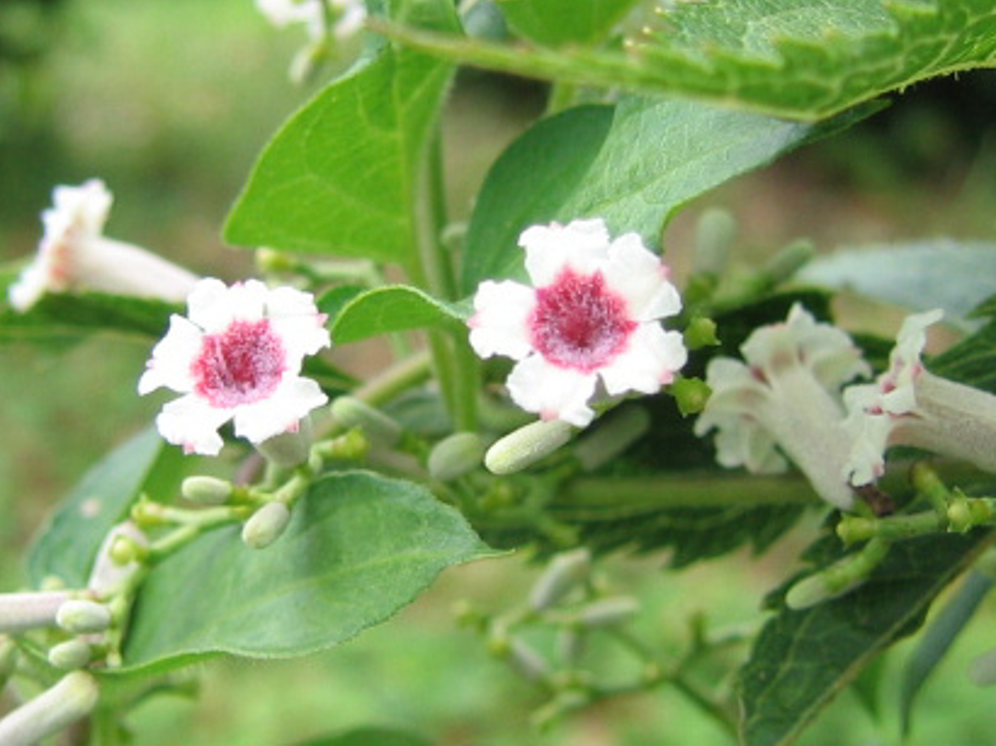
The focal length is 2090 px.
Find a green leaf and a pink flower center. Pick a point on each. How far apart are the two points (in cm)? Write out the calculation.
Green leaf: at (300, 574), depth ~ 10.1 cm
Pink flower center: at (579, 321), depth ~ 9.7 cm
Offset in the image plane ~ 1.8 cm
Depth offset = 10.1 - 9.7 = 0.4 cm
Distance = sqrt(offset in the image plane**2 + depth offset**2) = sqrt(1.8**2 + 0.4**2) = 1.8 cm
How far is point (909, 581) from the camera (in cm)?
10.9
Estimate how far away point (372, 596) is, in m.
0.097
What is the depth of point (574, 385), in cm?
9.6
